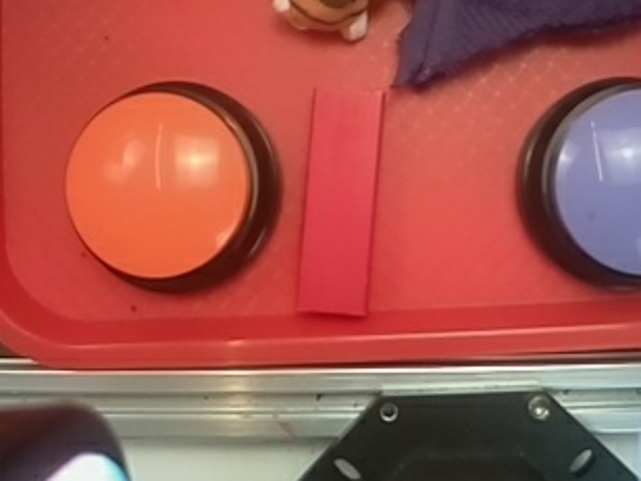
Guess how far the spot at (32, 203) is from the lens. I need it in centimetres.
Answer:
31.7
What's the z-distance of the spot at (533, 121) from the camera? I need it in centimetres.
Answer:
28.5
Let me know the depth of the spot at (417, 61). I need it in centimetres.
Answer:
27.8
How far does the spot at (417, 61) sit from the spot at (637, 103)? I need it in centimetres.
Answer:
8.9
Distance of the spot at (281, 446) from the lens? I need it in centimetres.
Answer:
30.3
